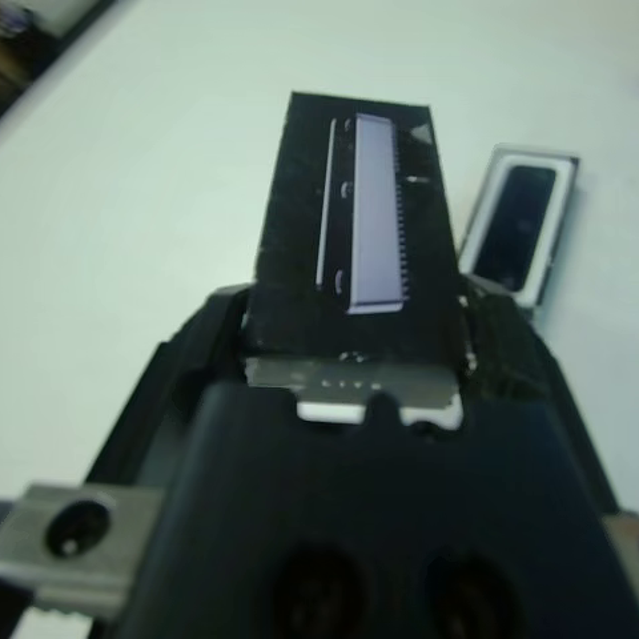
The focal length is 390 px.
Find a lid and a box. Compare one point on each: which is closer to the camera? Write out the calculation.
Lid: pixel (354, 226), depth ~ 11.2 cm
Box: pixel (479, 221), depth ~ 24.2 cm
Compare the depths: 11.2 < 24.2
Closer: lid
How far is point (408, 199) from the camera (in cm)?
11.9
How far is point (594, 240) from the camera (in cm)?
24.0
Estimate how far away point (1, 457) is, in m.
0.276
